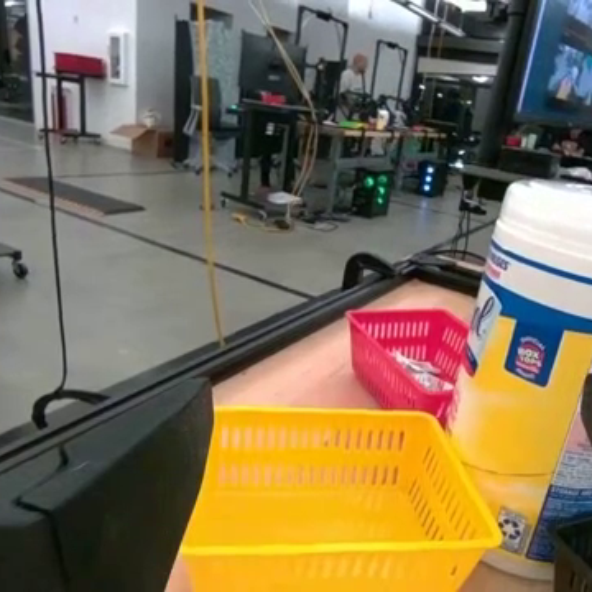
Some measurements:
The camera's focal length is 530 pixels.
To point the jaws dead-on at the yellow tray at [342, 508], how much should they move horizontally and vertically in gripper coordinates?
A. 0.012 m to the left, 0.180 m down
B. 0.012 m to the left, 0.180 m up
A. 0.012 m to the left, 0.180 m down
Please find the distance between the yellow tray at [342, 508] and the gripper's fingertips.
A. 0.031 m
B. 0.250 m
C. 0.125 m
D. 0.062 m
B. 0.250 m
